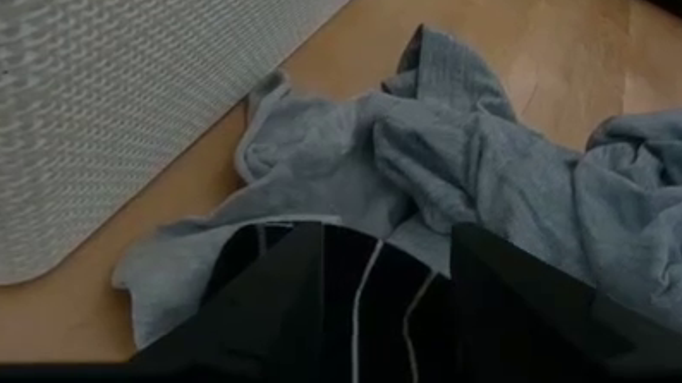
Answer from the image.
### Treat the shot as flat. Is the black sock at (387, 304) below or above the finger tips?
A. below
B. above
A.

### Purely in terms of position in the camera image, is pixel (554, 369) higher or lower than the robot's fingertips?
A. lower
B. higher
A.

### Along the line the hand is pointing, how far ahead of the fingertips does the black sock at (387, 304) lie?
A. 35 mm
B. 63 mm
B.

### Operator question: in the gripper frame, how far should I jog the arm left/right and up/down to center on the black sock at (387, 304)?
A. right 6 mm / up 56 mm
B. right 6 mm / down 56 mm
B.

